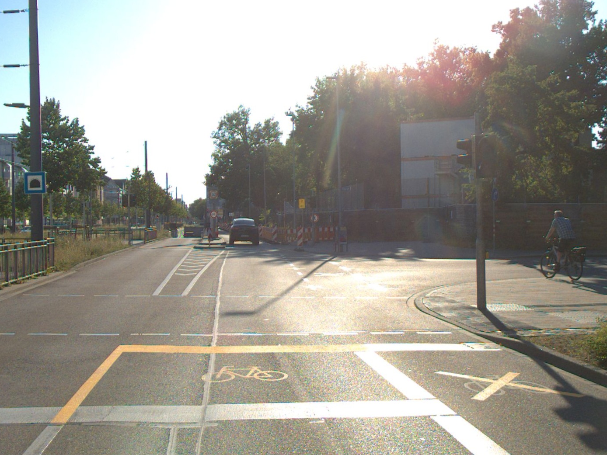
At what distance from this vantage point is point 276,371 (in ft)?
24.7

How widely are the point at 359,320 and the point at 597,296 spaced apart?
577cm

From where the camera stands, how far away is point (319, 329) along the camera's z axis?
10564mm

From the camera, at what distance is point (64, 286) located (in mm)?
16573

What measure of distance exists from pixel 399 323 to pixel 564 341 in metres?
2.76

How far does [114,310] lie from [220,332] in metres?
3.15

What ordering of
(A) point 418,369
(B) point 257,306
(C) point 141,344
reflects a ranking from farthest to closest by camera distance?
(B) point 257,306 → (C) point 141,344 → (A) point 418,369

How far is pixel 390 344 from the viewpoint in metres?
9.21

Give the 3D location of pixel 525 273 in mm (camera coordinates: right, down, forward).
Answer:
(6757, 1338, 21795)

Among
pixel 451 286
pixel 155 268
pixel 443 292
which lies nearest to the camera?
pixel 443 292

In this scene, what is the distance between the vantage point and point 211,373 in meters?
7.38

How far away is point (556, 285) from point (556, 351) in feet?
30.6

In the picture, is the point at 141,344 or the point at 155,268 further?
the point at 155,268

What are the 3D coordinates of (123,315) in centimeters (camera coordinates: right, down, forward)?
(-303, 141, 1176)

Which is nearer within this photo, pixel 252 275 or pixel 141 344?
pixel 141 344

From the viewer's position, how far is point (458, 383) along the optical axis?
704 centimetres

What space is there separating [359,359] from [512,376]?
1.71 metres

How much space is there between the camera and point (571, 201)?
3763cm

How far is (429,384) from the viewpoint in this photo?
7019 millimetres

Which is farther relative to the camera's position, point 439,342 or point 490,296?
point 490,296

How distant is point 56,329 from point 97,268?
525 inches

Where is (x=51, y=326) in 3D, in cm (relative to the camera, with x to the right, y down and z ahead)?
(-377, 142, 1043)

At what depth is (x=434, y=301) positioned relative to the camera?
558 inches
